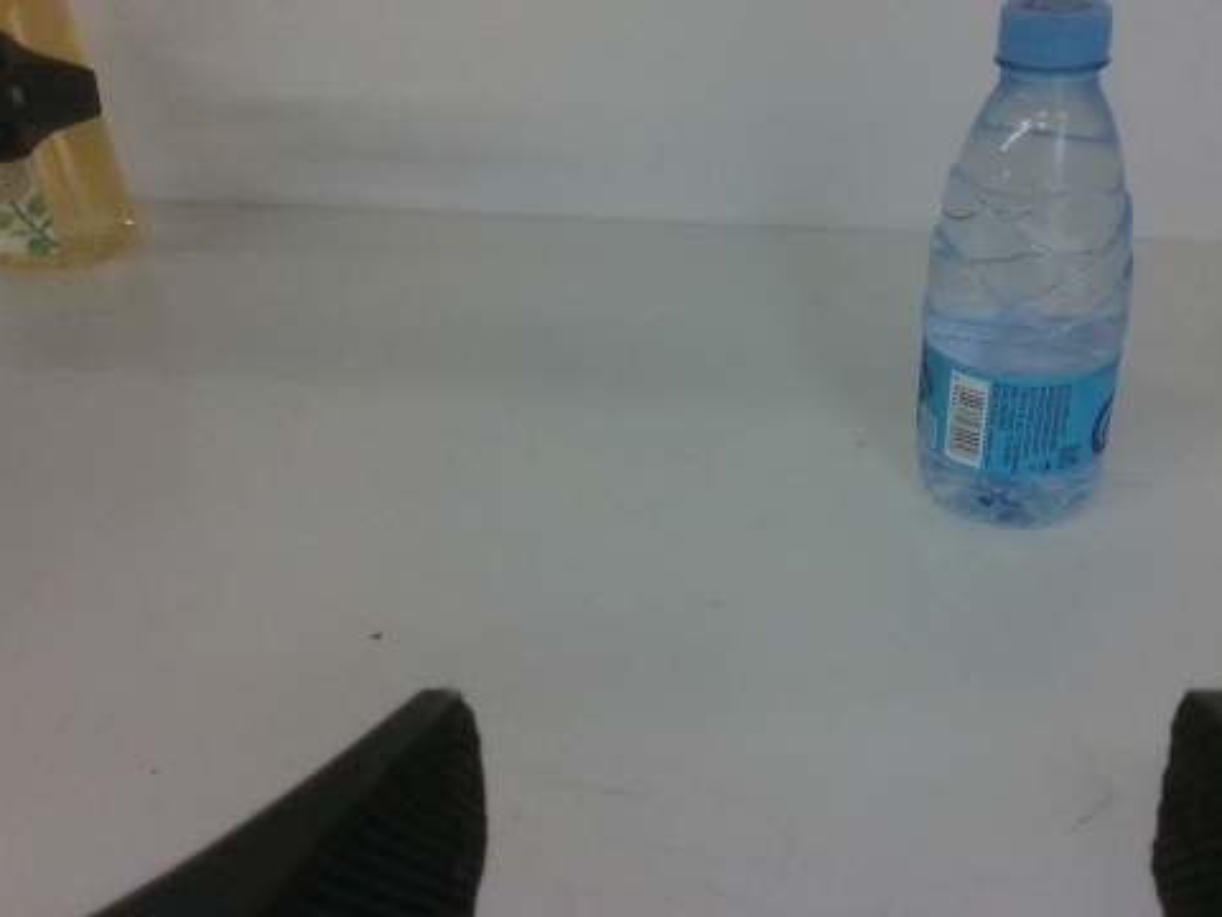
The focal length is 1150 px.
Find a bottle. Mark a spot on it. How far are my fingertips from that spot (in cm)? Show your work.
Where the fingertips would meet: pixel (829, 767), depth ≈ 11.9 cm
Bottle: pixel (1029, 284), depth ≈ 33.6 cm
Ahead = object depth − fingertip depth = 33.6 − 11.9 = 21.7 cm
Right of the fingertips ≈ 7.0 cm
Down from the fingertips ≈ -8.3 cm
Total distance = √(ahead² + right² + down²) = √(21.7² + 7.0² + (-8.3)²) = 24.3 cm
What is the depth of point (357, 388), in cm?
48.1
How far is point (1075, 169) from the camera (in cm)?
32.0
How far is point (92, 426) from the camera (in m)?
0.456
